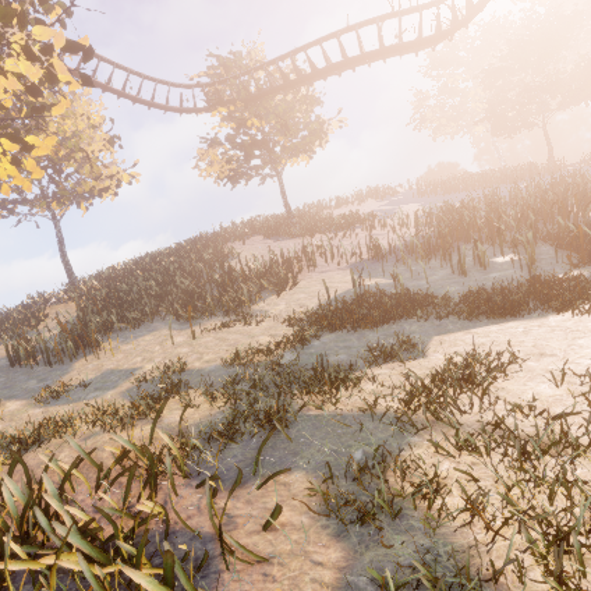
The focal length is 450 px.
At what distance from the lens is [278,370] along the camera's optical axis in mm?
8991

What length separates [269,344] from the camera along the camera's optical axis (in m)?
10.5

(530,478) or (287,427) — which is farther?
(287,427)

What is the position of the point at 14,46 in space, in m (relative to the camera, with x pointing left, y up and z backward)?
(7.50, 6.60, -11.28)

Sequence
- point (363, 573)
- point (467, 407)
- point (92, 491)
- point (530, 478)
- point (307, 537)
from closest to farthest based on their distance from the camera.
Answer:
point (363, 573)
point (307, 537)
point (530, 478)
point (92, 491)
point (467, 407)

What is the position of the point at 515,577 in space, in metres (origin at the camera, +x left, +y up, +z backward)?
(-1.59, -2.09, -3.44)

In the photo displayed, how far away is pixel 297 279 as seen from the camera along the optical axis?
1798 centimetres

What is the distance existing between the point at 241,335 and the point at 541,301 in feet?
23.7

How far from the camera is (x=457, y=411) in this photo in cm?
627

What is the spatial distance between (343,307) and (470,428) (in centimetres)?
675

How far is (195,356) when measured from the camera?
38.2ft

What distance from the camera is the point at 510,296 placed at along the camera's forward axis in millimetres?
10382

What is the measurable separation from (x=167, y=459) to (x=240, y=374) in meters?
4.38

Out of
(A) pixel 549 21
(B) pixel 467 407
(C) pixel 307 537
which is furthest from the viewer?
(A) pixel 549 21

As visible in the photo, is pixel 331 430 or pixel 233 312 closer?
pixel 331 430

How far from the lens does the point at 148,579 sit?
118 inches

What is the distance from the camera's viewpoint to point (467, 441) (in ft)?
17.3

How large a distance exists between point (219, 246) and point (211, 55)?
1286 cm

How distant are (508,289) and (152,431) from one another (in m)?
9.03

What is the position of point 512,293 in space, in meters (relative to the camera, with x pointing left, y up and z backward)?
(-4.71, 0.00, -10.66)

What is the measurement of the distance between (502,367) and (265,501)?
4168 millimetres

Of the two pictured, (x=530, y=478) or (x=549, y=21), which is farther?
(x=549, y=21)

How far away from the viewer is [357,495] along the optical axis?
4743 mm
